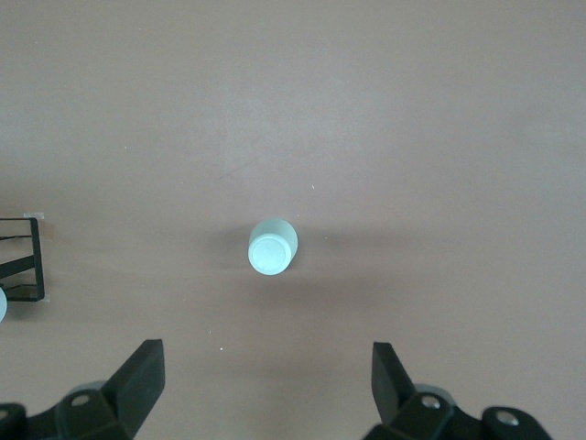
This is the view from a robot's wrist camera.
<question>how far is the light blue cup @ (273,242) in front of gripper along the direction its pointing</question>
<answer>approx. 29.7 centimeters</answer>
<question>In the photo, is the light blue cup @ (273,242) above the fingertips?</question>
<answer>yes</answer>
